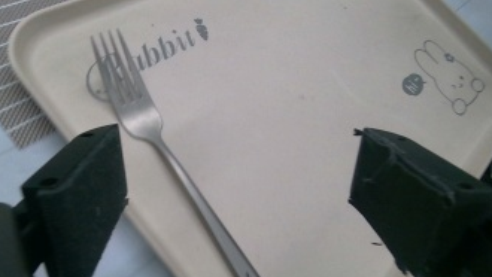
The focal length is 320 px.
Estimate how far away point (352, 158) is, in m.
0.231
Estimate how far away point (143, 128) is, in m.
0.192
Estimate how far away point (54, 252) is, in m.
0.077
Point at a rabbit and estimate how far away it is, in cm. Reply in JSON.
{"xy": [459, 85], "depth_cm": 30.3}
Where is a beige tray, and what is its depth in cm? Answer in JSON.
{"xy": [306, 69], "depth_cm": 25.1}
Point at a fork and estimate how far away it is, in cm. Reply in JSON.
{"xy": [139, 118], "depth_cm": 19.4}
